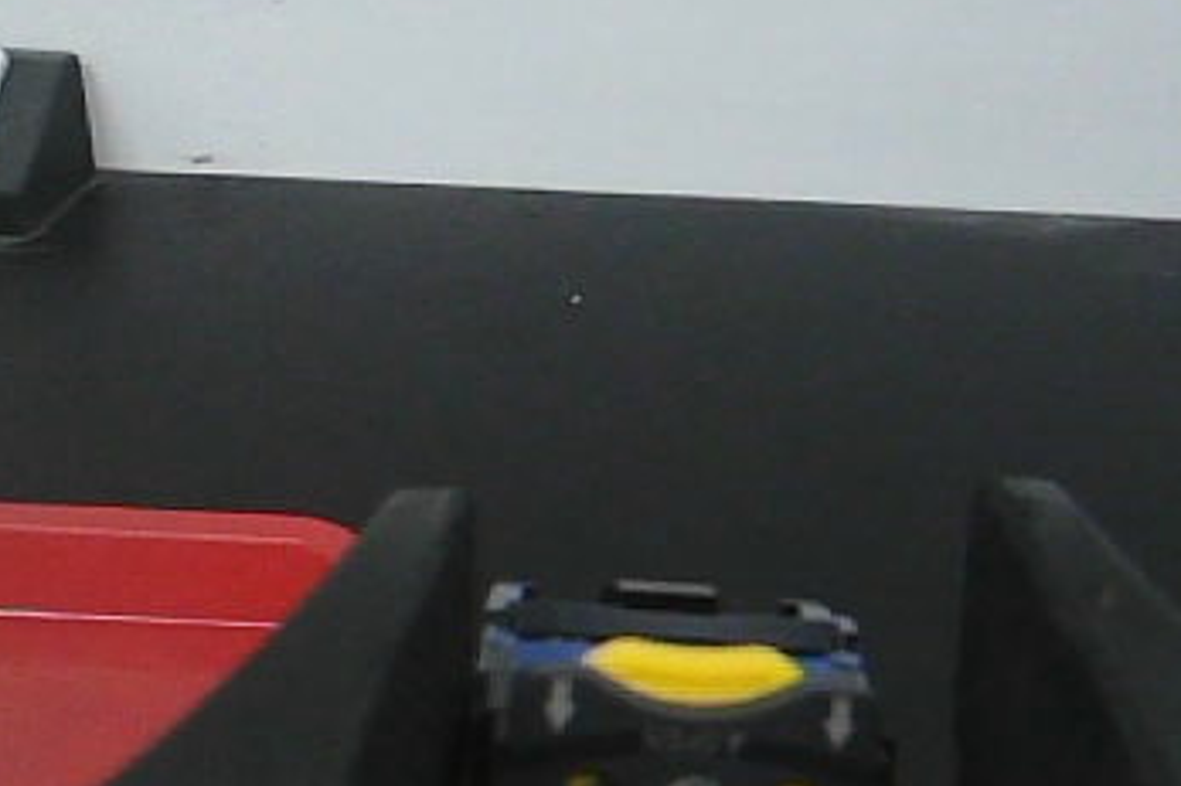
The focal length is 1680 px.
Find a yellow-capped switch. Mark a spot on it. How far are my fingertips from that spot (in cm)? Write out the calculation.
Where the fingertips would meet: at (729, 618), depth ≈ 12.0 cm
Yellow-capped switch: at (678, 672), depth ≈ 10.9 cm
Forward = object depth - fingertip depth = 10.9 - 12.0 = -1.1 cm
Right of the fingertips ≈ -0.3 cm
Down from the fingertips ≈ 0.1 cm
Distance = √(forward² + right² + down²) = √((-1.1)² + (-0.3)² + 0.1²) = 1.1 cm
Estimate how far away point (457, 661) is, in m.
0.11
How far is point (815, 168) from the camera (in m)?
0.92
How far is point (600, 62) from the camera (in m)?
0.90
